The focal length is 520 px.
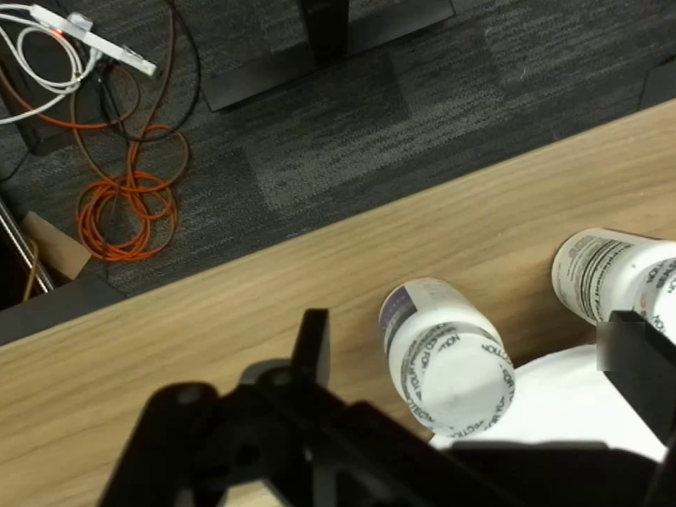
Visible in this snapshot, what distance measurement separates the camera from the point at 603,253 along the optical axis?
0.714 ft

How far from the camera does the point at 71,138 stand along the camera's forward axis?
1344mm

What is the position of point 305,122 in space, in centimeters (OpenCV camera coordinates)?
(-8.2, -33.7, 133.4)

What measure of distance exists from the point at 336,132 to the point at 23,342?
1140 millimetres

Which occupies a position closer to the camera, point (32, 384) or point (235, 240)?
point (32, 384)

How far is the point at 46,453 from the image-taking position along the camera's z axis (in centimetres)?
27.5

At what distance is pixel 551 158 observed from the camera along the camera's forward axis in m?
0.25

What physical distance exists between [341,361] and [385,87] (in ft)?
3.82

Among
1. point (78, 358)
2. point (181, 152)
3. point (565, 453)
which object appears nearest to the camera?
point (565, 453)

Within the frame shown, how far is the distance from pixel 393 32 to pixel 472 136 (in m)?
0.33

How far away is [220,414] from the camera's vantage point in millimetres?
109

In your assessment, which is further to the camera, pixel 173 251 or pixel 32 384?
pixel 173 251

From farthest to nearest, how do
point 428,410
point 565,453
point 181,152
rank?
point 181,152 > point 428,410 > point 565,453

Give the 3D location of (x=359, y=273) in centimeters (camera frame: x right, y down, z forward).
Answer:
(1.1, 1.0, 26.1)

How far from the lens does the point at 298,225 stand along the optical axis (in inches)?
54.35

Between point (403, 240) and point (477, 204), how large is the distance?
0.04 m

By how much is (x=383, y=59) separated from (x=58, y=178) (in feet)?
2.88

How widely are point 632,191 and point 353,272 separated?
0.484 feet

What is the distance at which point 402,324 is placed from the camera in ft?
0.68

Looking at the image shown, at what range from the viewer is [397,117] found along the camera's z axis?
4.375ft

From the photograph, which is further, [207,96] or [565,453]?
[207,96]

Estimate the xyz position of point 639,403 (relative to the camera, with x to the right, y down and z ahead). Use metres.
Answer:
(0.081, 0.041, 0.135)

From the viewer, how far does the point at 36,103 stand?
4.365 feet
